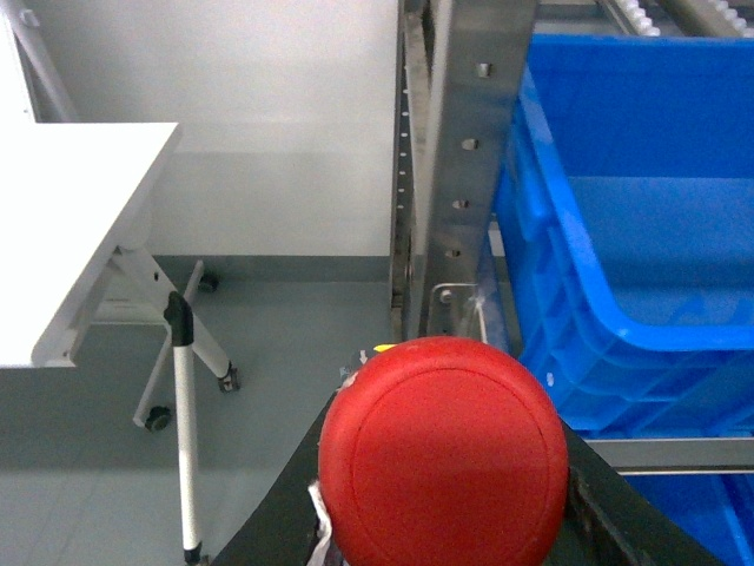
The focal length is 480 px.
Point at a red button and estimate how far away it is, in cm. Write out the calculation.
Position in the image: (443, 453)
Edges: (319, 451), (566, 451)
Apparent size = 566 - 319 = 247 px
Real size: about 3.6 cm
Depth = focal length * real size / apparent size = 480 * 3.6 / 247 = 7.0 cm
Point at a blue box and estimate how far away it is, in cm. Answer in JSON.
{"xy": [624, 206], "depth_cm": 52.7}
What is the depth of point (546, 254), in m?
0.334
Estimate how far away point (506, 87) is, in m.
0.299
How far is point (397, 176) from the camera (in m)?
1.056
